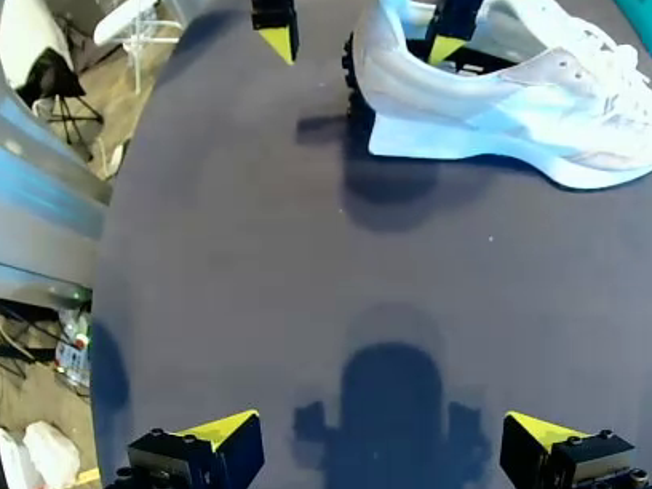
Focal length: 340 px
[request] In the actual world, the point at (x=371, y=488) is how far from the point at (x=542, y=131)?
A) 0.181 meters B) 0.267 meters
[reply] B) 0.267 meters
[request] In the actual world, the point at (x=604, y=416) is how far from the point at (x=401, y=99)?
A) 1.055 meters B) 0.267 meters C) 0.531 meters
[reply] B) 0.267 meters
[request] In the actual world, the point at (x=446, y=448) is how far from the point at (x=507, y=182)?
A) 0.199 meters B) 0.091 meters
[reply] A) 0.199 meters
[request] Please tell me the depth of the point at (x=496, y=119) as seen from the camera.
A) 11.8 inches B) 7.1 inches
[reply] B) 7.1 inches
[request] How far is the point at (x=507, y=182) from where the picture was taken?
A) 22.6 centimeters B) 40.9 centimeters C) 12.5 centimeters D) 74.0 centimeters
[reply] A) 22.6 centimeters
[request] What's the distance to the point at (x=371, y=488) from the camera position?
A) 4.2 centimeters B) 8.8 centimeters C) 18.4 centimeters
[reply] C) 18.4 centimeters
